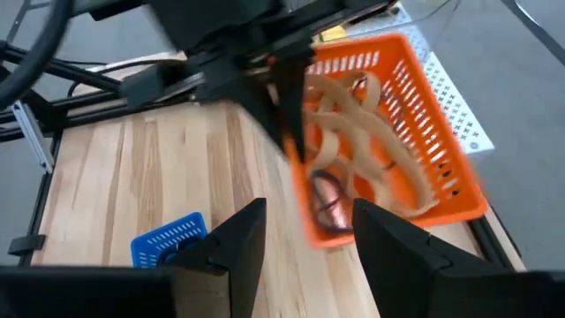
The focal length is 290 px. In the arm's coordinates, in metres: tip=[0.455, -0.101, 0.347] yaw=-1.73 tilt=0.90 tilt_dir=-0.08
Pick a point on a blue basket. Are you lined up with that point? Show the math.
Blue basket: at (157, 241)
Going straight down, the gripper lands at: (316, 300)
Offset right in the picture ≈ -0.242 m
Offset up in the picture ≈ 0.082 m
Picture right, in the arm's axes = (cos(yaw), sin(yaw)) = (cos(-1.73), sin(-1.73)) = (-0.159, -0.987)
Picture up, in the arm's axes = (-sin(yaw), cos(yaw)) = (0.987, -0.159)
Move = offset right × picture right + offset up × picture up = -0.242 × (-0.159, -0.987) + 0.082 × (0.987, -0.159) = (0.119, 0.226) m
Goal = tip + move = (0.455, -0.101) + (0.119, 0.226) = (0.574, 0.125) m
Length of the move = √(0.119² + 0.226²) = 0.255 m
Lined up (within 0.02 m)? 0.255 ≥ 0.02, so no
